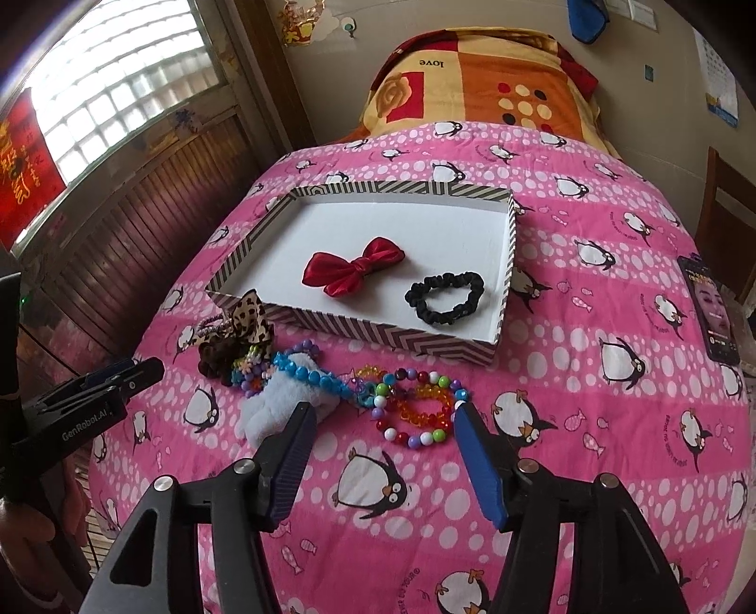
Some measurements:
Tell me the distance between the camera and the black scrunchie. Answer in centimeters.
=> 27.1
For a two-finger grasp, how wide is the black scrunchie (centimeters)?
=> 6.9
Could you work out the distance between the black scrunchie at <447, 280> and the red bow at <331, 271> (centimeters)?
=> 11.6
